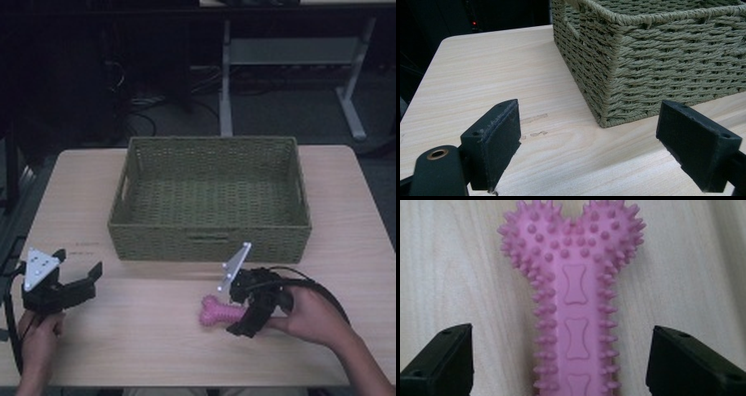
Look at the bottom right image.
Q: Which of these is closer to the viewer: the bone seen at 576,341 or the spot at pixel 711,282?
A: The bone seen at 576,341
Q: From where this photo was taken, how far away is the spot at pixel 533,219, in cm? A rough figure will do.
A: Roughly 12 cm
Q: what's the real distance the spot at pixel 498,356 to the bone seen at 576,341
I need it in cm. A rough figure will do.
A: Roughly 4 cm
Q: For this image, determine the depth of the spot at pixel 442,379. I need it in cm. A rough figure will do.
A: Roughly 7 cm
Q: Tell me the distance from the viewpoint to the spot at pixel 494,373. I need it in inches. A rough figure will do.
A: Roughly 5 in
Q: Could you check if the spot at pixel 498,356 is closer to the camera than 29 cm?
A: Yes
